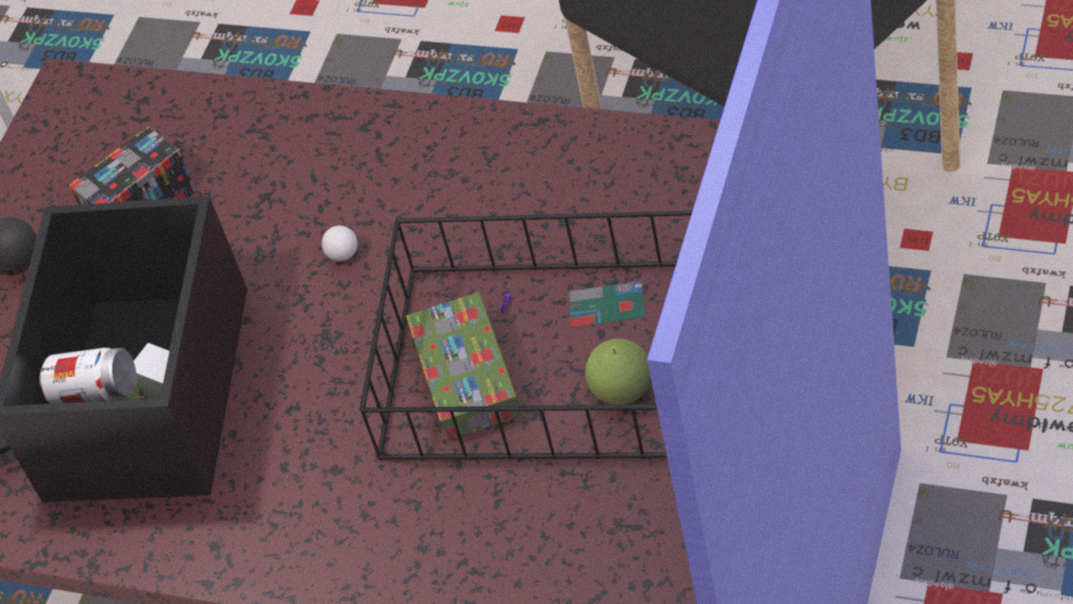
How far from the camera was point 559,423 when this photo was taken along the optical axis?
8.410ft

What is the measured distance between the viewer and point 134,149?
283.7 cm

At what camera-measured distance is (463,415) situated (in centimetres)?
254.9

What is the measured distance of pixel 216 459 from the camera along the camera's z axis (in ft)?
8.55

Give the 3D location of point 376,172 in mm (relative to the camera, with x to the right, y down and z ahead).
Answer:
(-199, -161, 2854)

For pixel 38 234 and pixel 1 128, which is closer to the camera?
pixel 38 234

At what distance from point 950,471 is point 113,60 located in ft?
5.63

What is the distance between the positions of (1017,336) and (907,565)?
428mm

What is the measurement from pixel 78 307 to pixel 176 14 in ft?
4.92

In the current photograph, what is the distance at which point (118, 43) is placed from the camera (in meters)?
4.10

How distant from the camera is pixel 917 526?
3.20 m

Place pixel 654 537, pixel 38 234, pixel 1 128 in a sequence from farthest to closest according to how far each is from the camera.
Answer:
pixel 1 128
pixel 38 234
pixel 654 537

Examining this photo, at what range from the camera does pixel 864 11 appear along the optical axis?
2.58m

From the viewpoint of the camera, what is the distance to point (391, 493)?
2.54m

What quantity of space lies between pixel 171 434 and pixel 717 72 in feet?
3.44

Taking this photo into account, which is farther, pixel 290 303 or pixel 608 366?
pixel 290 303

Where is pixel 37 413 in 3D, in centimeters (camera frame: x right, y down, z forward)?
(-53.9, 12.1, 247.5)
